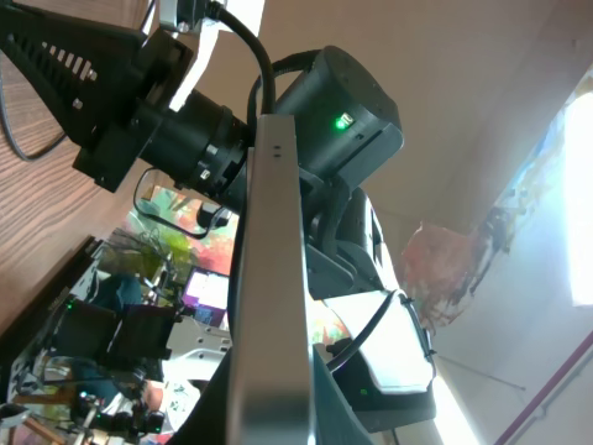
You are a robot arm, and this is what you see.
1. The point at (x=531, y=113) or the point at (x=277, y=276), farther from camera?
point at (x=531, y=113)
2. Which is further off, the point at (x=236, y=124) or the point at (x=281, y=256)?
point at (x=236, y=124)
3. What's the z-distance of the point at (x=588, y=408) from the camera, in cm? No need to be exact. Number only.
222
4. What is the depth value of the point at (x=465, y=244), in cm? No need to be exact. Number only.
277
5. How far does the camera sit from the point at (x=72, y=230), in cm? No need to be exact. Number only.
47
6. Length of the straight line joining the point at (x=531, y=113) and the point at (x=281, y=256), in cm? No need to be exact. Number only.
101
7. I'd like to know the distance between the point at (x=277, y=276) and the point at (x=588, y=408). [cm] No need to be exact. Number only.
282
